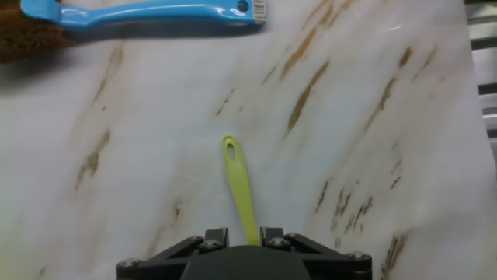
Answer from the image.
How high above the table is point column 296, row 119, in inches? 0.0 in.
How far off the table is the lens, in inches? 11.7 in.
